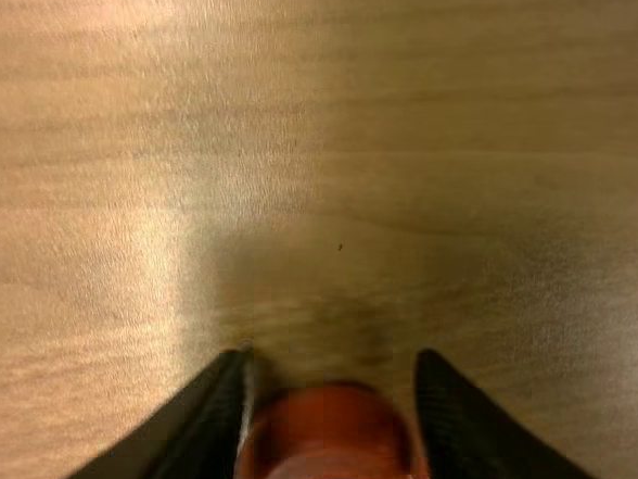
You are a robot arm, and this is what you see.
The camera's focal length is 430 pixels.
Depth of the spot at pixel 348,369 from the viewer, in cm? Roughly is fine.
about 10 cm
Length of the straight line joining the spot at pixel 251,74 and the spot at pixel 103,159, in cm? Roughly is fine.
about 4 cm
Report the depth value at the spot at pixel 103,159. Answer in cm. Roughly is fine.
about 9 cm
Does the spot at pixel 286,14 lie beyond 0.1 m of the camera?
no
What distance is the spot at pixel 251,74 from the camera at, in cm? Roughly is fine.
about 9 cm
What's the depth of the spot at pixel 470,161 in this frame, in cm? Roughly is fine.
about 9 cm
